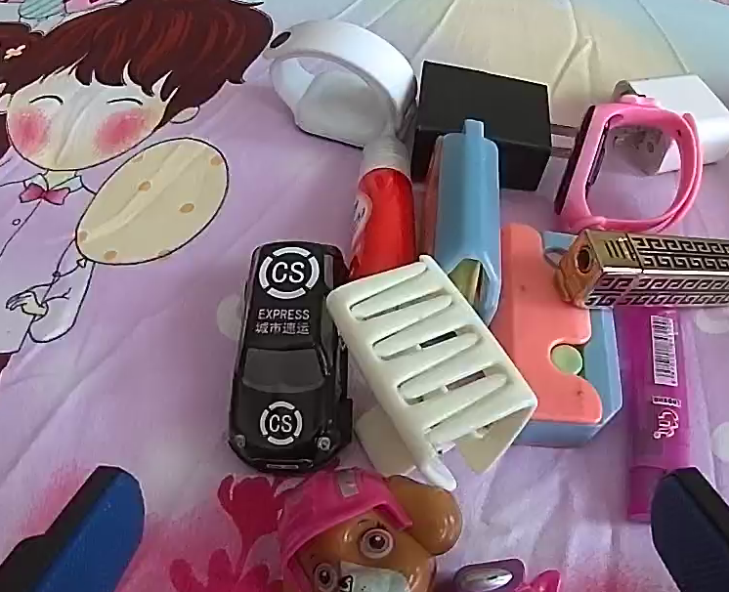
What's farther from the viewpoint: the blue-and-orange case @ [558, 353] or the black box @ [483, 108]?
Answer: the black box
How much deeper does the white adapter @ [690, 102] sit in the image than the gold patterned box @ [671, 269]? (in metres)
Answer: 0.055 m
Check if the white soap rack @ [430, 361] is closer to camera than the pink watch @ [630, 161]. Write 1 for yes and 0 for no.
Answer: 1
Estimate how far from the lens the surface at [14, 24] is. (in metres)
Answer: 0.304 m
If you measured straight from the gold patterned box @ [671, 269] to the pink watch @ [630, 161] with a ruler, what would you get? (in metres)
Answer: 0.086 m
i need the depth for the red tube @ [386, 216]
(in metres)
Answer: 0.187 m
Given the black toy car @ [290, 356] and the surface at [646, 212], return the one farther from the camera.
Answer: the surface at [646, 212]
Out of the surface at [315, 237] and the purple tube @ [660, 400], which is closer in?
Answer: the purple tube @ [660, 400]
